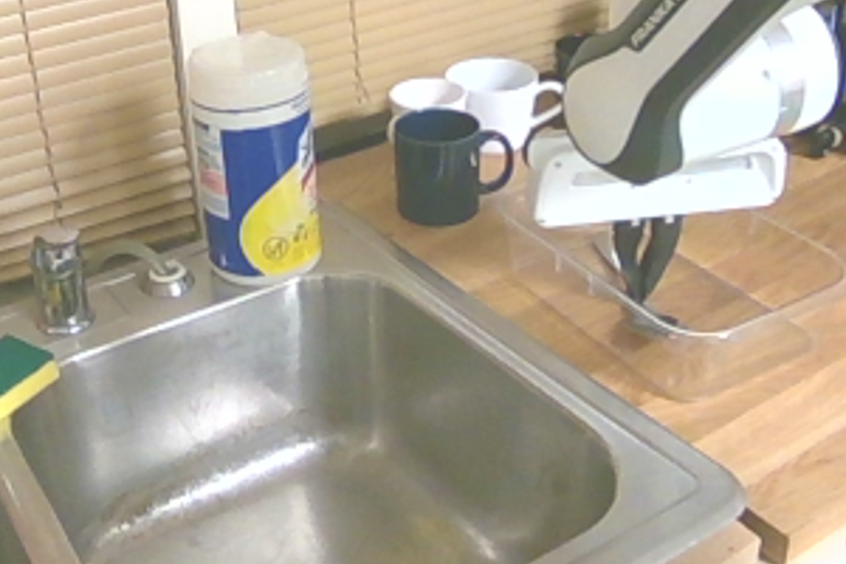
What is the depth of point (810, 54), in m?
0.692
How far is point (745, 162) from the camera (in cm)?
86.1
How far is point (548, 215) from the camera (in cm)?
88.1
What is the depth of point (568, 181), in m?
0.864
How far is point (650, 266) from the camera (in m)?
0.923
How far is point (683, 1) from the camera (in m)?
0.614
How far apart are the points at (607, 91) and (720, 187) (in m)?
0.248
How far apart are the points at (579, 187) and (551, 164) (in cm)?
3.3
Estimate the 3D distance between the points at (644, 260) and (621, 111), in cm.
28.8
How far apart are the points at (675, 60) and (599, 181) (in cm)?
25.3
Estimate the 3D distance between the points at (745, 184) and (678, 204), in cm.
5.3
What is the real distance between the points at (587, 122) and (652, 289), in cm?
30.0
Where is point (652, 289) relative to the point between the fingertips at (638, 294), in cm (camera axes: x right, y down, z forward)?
0.6, -0.7, -1.8
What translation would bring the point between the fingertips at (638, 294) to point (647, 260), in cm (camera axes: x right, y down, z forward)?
0.0, -3.2, -2.3
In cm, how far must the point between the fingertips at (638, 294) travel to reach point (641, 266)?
4.3
